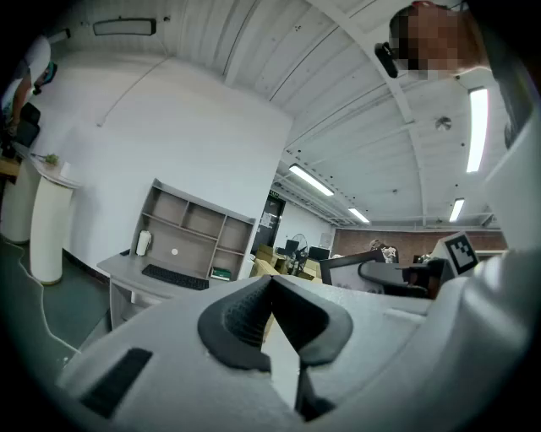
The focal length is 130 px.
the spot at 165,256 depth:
84.0 cm
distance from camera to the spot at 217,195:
107.9 cm
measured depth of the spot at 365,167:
212.9 cm
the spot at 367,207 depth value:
362.3 cm
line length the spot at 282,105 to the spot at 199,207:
174.2 cm
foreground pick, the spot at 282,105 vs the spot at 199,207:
the spot at 199,207
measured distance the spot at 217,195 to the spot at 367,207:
443.4 cm
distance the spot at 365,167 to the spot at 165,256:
330.0 cm
